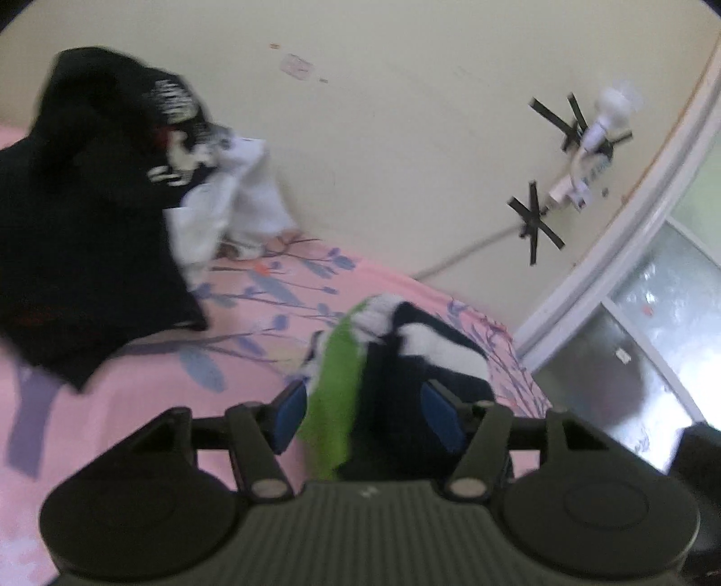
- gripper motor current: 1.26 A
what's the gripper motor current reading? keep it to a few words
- 1.26 A
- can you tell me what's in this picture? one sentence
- a black gripper is reaching toward a crumpled green, white and dark piece of cloth on a leafy-patterned sheet, with more clothes piled to the left and a wall and window behind.
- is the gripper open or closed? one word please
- open
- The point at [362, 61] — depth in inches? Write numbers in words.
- Thirteen inches.
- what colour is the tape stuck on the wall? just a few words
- black
